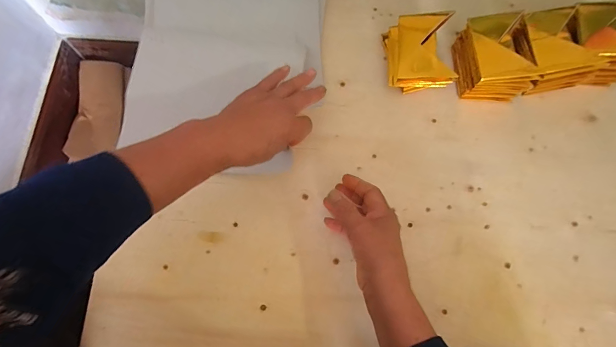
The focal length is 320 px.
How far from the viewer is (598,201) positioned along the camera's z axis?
1.451 feet

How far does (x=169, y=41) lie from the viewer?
18.94 inches

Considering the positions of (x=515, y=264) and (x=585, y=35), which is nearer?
(x=515, y=264)

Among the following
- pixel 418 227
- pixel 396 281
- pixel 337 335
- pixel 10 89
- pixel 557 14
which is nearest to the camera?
pixel 396 281

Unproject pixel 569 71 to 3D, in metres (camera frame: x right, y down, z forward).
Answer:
(0.345, -0.134, 0.441)

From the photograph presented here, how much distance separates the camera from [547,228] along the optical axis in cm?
42.2

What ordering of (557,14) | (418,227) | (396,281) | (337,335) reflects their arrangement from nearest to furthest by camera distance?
(396,281) < (337,335) < (418,227) < (557,14)

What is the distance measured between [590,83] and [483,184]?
238mm

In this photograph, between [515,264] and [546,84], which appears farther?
[546,84]

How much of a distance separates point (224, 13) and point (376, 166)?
1.056ft

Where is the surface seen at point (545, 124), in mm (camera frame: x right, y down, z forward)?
(342, -69, 476)

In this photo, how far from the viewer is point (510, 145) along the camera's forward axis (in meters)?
0.46

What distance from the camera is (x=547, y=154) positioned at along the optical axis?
0.46 metres

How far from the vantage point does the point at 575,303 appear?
1.290ft

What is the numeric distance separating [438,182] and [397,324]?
0.21m

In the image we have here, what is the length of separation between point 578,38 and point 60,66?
108.7 centimetres

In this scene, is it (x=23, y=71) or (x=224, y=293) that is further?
(x=23, y=71)

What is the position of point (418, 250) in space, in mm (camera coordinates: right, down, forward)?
(141, 100, 413)

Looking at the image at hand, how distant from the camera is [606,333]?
0.38 metres

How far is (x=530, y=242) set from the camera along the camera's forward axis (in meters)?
0.41

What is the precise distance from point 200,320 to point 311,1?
480 millimetres

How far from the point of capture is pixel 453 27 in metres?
0.51

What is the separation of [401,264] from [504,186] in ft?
0.72
